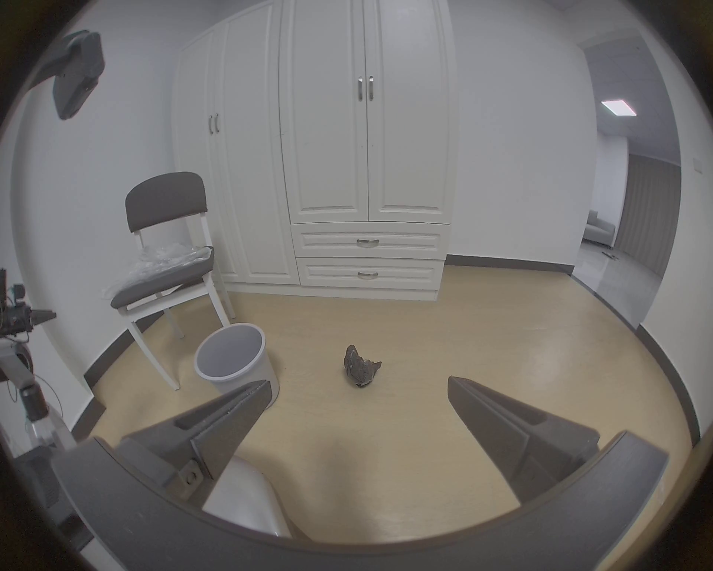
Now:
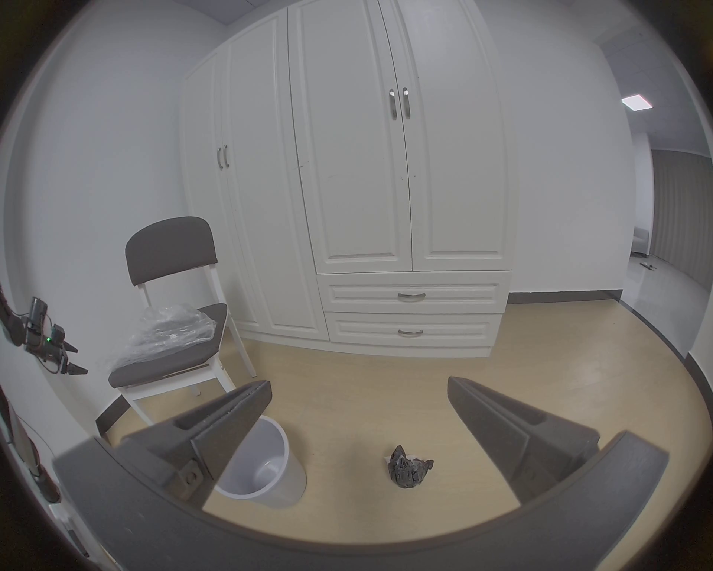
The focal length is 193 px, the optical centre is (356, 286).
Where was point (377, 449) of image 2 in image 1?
[338, 362]
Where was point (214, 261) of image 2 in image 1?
[205, 210]
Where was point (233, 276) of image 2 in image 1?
[216, 230]
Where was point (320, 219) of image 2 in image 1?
[296, 177]
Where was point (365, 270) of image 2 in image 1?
[331, 219]
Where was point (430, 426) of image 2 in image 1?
[382, 346]
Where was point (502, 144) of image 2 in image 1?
[446, 123]
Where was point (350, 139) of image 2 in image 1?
[323, 114]
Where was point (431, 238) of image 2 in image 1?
[384, 195]
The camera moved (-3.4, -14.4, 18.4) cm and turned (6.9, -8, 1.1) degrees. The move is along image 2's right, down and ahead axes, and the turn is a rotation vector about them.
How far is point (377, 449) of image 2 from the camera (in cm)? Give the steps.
Same point in image 1: (338, 362)
Lens distortion: too large to triangulate
Estimated depth: about 51.1 cm
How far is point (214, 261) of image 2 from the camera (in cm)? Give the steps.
Same point in image 1: (205, 210)
Lens distortion: too large to triangulate
Estimated depth: about 64.1 cm
